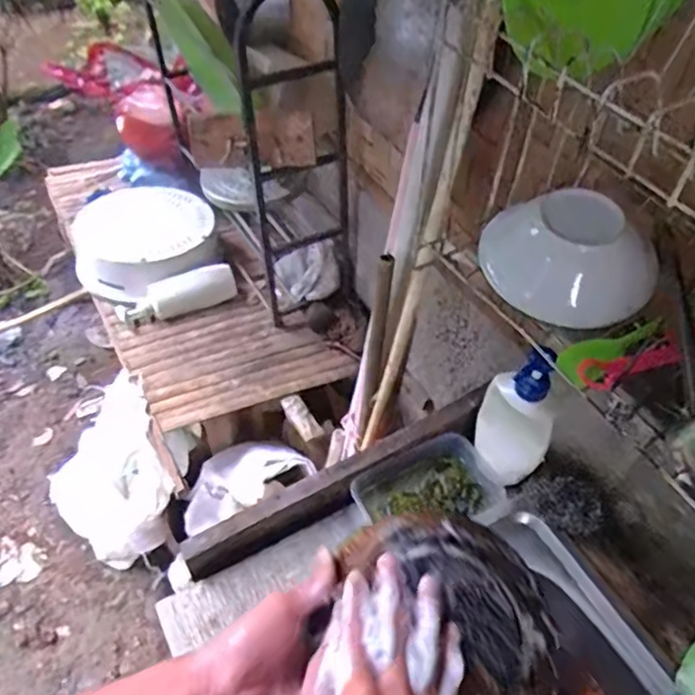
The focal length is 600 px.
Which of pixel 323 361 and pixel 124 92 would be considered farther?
pixel 124 92

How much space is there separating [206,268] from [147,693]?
39.74 inches

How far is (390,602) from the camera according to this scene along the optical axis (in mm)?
407

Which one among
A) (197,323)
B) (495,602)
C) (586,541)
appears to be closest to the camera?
(495,602)

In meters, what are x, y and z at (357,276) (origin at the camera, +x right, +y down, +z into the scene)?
(0.021, -0.151, 1.289)

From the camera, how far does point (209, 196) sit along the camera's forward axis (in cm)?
125.6

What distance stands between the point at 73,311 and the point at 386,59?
1715mm

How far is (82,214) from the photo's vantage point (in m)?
1.46

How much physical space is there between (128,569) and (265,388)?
722 mm

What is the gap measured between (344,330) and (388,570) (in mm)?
847

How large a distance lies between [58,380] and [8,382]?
24.4 centimetres

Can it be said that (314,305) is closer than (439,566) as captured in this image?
No

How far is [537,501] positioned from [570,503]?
0.04m

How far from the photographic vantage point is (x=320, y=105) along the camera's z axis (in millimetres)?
1122

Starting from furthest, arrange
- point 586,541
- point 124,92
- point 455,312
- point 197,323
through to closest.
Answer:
point 124,92 > point 197,323 > point 455,312 > point 586,541

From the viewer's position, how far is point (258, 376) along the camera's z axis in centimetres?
117.4

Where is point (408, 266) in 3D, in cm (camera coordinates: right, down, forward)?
(8.2, -10.9, 80.8)

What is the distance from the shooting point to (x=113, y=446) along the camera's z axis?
126.7 centimetres

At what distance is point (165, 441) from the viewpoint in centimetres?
107.7

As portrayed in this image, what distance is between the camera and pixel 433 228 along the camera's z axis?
0.77m

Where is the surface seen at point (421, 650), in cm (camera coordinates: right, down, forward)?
(4.9, 20.1, 40.1)

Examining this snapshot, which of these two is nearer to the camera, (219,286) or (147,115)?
(219,286)

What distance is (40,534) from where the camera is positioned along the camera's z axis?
1638mm
